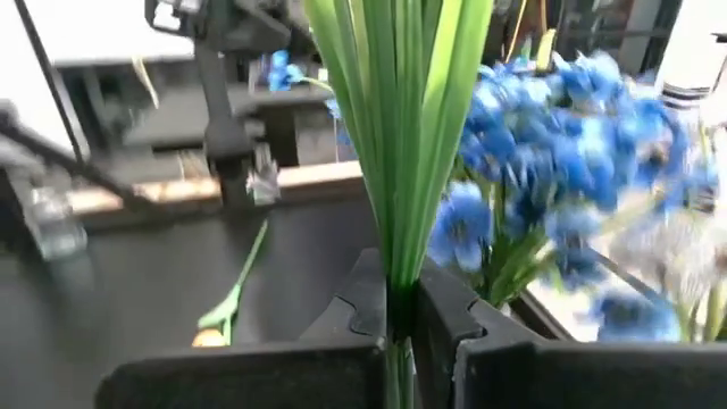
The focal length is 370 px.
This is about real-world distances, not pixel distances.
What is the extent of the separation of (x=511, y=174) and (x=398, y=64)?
0.410ft

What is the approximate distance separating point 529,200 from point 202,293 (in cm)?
46.9

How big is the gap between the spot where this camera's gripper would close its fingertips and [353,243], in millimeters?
510

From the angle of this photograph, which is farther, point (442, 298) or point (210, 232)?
point (210, 232)

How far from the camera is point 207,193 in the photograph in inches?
28.50

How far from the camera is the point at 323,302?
1.619 ft

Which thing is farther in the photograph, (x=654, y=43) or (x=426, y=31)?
(x=654, y=43)

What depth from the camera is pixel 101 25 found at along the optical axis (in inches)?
99.21

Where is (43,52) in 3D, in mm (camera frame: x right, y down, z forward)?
(-2236, -1041, 2498)

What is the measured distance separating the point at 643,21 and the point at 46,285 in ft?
13.461

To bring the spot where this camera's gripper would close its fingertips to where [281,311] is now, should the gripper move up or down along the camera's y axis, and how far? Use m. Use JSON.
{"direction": "down", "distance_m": 0.121}

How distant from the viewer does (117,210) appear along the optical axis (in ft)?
2.214

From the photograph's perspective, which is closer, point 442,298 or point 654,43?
point 442,298

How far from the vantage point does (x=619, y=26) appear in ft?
9.929

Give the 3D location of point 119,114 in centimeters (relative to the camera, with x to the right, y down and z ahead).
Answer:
(-206.9, -75.0, 301.4)

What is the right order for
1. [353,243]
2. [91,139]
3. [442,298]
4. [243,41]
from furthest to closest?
[91,139] > [353,243] > [243,41] > [442,298]

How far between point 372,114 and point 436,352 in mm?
51

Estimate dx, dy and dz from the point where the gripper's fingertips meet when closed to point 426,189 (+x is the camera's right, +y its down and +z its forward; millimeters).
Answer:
(2, -22, -25)

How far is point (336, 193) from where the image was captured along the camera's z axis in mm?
778

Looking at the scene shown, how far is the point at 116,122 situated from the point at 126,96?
0.245 m

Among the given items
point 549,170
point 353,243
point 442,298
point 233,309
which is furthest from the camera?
point 353,243

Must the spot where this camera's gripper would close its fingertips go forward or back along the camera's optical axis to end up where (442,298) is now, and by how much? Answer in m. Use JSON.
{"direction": "back", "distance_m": 0.035}

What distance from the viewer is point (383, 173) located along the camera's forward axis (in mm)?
83

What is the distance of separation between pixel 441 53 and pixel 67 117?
3.679m

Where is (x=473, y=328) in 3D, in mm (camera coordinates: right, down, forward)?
(18, 21, 63)

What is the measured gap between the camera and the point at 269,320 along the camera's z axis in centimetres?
46.5

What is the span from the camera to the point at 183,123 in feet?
3.308
